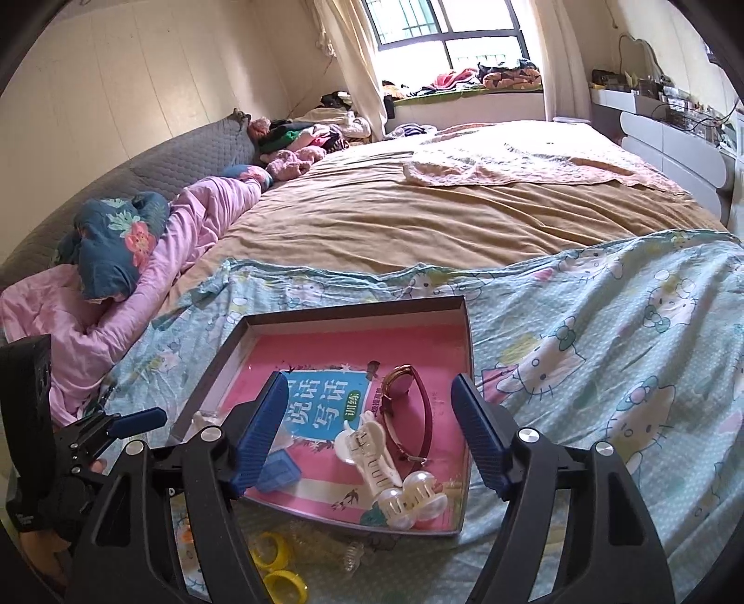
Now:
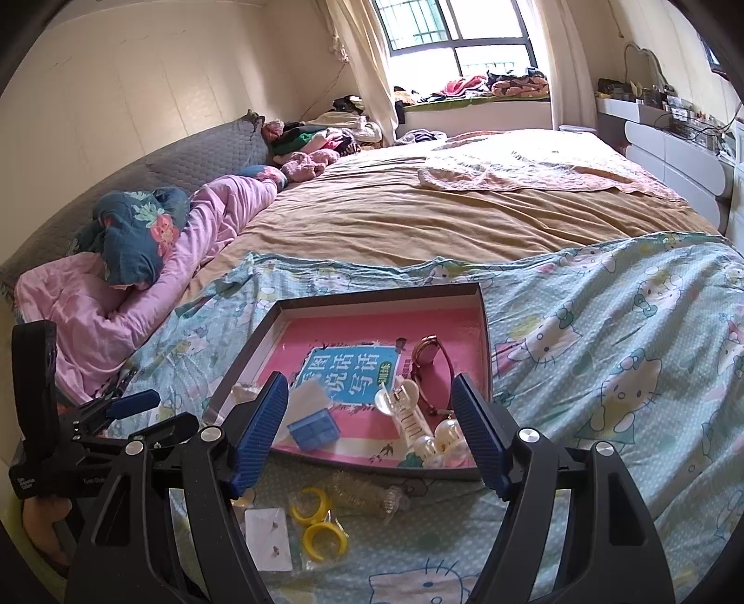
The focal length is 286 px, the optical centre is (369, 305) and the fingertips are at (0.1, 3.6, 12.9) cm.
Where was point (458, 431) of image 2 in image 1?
[429, 487]
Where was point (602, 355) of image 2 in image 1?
[609, 383]
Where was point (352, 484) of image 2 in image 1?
[311, 534]
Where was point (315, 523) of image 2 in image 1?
[273, 571]
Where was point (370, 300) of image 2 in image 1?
[342, 316]
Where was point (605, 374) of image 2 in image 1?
[611, 408]
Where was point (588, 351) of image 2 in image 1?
[592, 380]
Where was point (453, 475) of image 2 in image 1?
[422, 534]
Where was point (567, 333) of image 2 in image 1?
[569, 356]
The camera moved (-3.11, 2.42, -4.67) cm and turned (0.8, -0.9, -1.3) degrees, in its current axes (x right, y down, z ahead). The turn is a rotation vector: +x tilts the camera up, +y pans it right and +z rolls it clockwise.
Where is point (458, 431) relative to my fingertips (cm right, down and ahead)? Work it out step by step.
Same point in image 1: (429, 487)
Lens distortion: too large to triangulate
Depth ≈ 20.1 cm
Right of the camera ≈ 7.0 cm
Down from the camera ≈ 9.9 cm
From the fingertips = (right, down, depth) - fingertips = (7.0, 9.9, 20.1) - (0.1, 3.6, 12.9) = (6.9, 6.3, 7.2) cm
If I closed now, would that point be between the fingertips? no
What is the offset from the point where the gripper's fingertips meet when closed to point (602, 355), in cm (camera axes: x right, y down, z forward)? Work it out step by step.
Same point in image 1: (609, 383)
Lens distortion: too large to triangulate
Depth ≈ 22.1 cm
Right of the camera ≈ 24.4 cm
Down from the camera ≈ 5.2 cm
From the fingertips = (right, down, depth) - fingertips = (24.4, 5.2, 22.1) - (0.1, 3.6, 12.9) = (24.3, 1.6, 9.2) cm
If I closed now, would that point be between the fingertips? no
